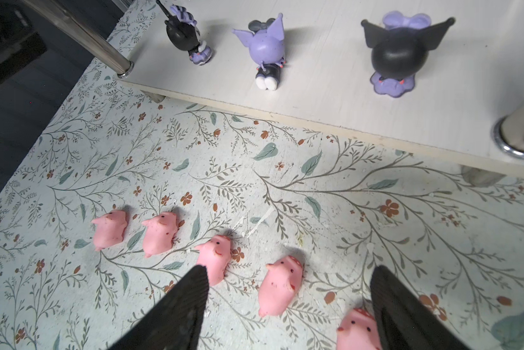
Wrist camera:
When the gripped pink pig at pixel column 161, row 232 is spotted after the lavender toy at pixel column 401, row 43 during a straight side-to-side glance across the photo, toward which side, right or left, is the glance moving?
left
If the lavender toy were turned to face the lavender-headed figurine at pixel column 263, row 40, would it be facing to the right or left in the photo?
left
If a torch held at the camera lights two identical objects, which ends up lit more strongly, the gripped pink pig at pixel column 161, row 232 or the lavender toy?
the lavender toy
If a strip of tape covers one side edge of the picture far enough to hide the gripped pink pig at pixel column 161, row 232 but not the lavender-headed figurine, which edge is it on: left or right?
left
If a loop walks image rows from top to bottom, which of the small pink plastic pig at pixel column 280, row 284 or the lavender toy does it hit first?
the lavender toy
